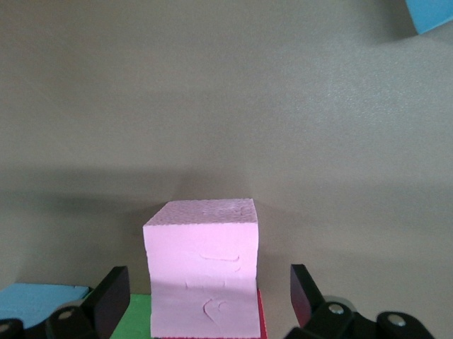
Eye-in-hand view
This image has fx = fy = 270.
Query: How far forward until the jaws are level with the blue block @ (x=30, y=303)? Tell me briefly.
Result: Estimated 1.9 centimeters.
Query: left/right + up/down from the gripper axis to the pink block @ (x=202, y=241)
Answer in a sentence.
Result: I'd say 0.2 centimeters left and 2.8 centimeters up.
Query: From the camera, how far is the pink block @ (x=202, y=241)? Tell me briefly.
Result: Around 13.4 centimeters.
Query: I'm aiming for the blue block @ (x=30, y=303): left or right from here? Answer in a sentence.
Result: I'd say left.
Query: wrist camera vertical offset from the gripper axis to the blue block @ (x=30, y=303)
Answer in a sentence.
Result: Offset is 3.3 centimeters down.
